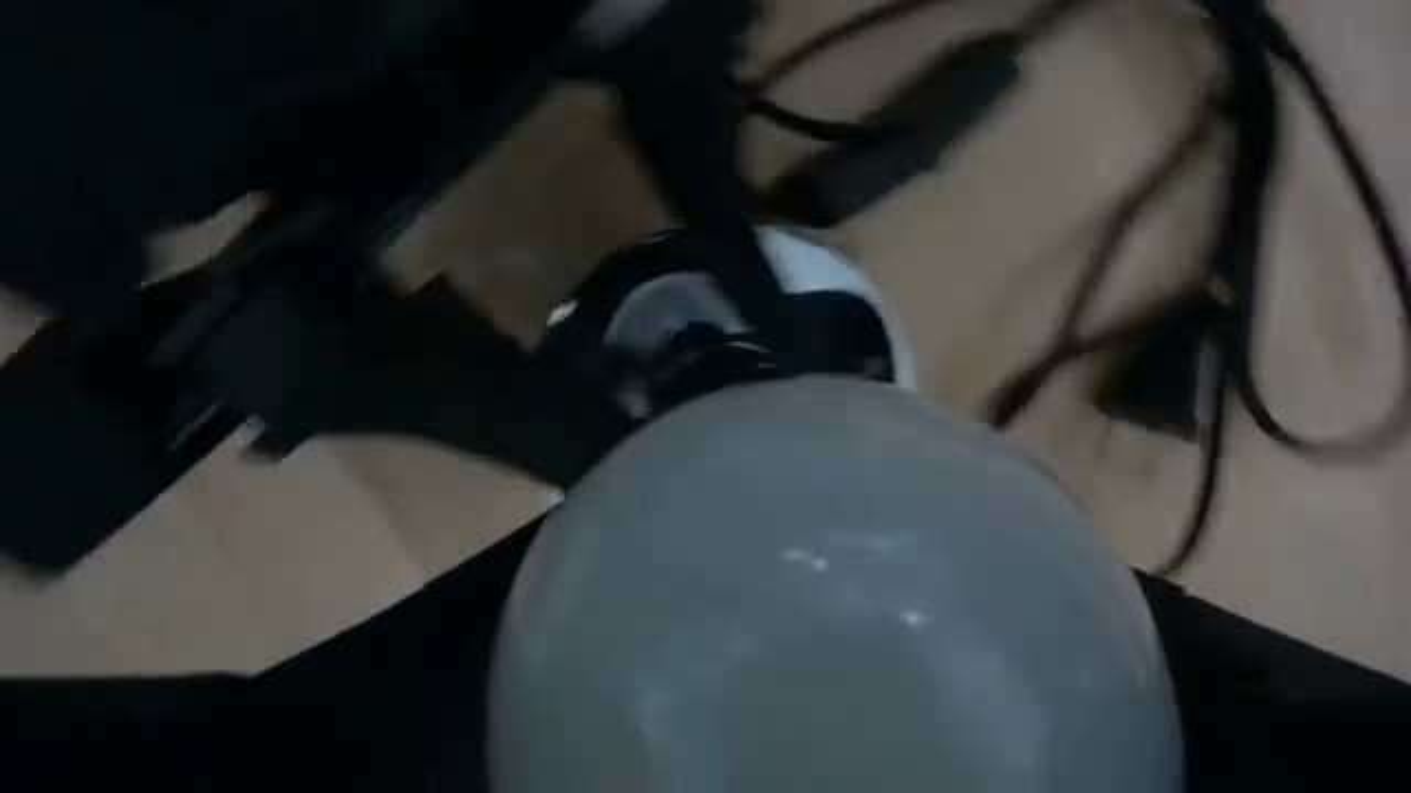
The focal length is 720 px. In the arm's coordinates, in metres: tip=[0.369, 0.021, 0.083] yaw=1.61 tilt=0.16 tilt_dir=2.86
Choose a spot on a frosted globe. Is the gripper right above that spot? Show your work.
Frosted globe: at (827, 595)
Spot straight below the gripper: (779, 522)
Error right in the image ~ -0.003 m
Error up in the image ~ 0.013 m, ignoring height (the point only appears below the landing spot because of the viewpoint)
Image right, in the arm's axes = (cos(yaw), sin(yaw)) = (cos(1.61), sin(1.61)) = (-0.039, 0.999)
Image up, in the arm's axes = (-sin(yaw), cos(yaw)) = (-0.999, -0.039)
Move = error right * image right + error up * image up = -0.003 * (-0.039, 0.999) + 0.013 * (-0.999, -0.039) = (-0.013, -0.004) m
Goal = tip + move = (0.369, 0.021) + (-0.013, -0.004) = (0.356, 0.017) m
Length of the move = sqrt((-0.013)**2 + (-0.004)**2) = 0.014 m
Lined up (within 0.02 m)? 0.014 < 0.02, so yes
